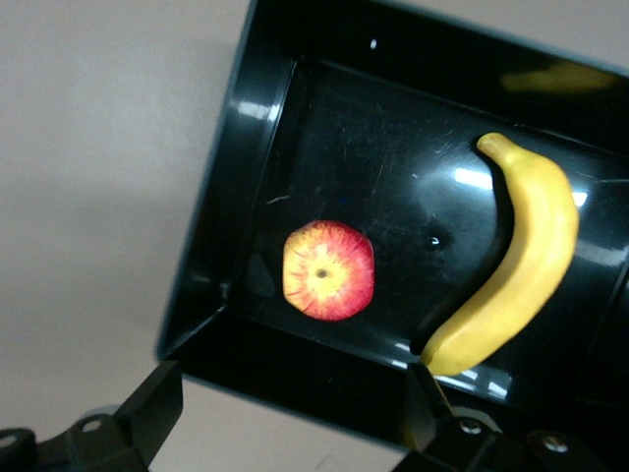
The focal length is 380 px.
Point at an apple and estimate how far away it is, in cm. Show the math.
Location: (328, 256)
Edges: (328, 220), (328, 320)
Apparent span = 320 - 220 = 100 px
Actual span ~ 6.7 cm
Depth = focal length * actual span / apparent span = 380 * 6.7 / 100 = 25.5 cm
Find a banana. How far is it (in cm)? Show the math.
Location: (529, 274)
Edges: (481, 361), (537, 155)
Apparent span = sqrt((537 - 481)**2 + (361 - 155)**2) = 213 px
Actual span ~ 15.6 cm
Depth = focal length * actual span / apparent span = 380 * 15.6 / 213 = 27.8 cm
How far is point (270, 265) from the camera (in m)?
0.325
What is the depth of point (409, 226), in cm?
31.0
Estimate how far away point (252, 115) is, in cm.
25.5
